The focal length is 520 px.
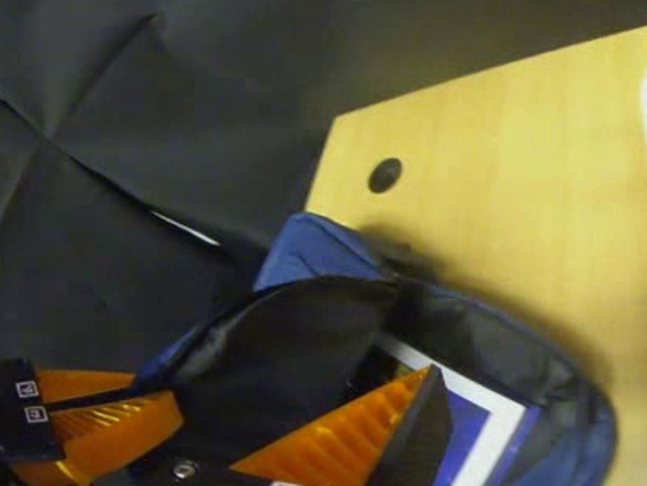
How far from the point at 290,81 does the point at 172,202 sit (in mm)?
322

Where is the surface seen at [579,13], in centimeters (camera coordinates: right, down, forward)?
(24.5, -26.5, 41.7)

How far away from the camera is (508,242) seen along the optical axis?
469 mm

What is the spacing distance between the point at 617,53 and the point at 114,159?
28.83 inches

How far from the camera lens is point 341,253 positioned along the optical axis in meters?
0.449

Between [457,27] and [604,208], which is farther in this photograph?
[457,27]

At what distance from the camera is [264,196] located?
87.9cm

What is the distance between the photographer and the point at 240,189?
0.860 m

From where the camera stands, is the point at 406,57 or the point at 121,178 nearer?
the point at 406,57

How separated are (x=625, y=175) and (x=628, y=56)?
16.9 centimetres

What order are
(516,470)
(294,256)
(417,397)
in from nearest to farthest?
(417,397), (516,470), (294,256)

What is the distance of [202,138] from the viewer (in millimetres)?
781

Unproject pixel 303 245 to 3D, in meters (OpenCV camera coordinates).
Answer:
(-0.019, 0.003, 0.490)

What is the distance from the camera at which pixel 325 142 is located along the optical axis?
84.0 cm

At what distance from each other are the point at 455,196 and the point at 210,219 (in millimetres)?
486

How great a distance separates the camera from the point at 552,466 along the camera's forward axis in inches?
12.92

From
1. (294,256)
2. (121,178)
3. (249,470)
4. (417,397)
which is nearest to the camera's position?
(249,470)

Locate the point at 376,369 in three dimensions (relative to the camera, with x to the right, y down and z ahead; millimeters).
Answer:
(40, 129, 453)

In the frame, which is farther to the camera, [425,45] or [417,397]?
[425,45]

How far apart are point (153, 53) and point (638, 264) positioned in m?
0.662

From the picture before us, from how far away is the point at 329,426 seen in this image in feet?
0.420

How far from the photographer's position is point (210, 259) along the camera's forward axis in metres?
0.853

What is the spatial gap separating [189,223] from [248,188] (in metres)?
0.129
